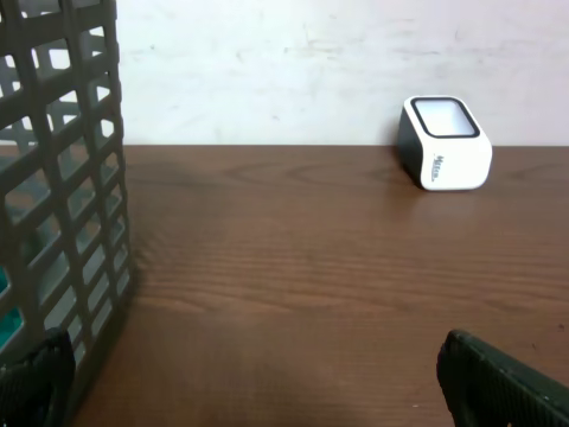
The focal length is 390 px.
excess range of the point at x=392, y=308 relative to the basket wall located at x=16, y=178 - 18.9cm
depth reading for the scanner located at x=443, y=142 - 48.3cm
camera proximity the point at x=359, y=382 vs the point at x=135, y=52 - the point at x=359, y=382
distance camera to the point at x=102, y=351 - 27.4cm
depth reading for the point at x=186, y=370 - 26.7cm
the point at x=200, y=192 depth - 47.8cm
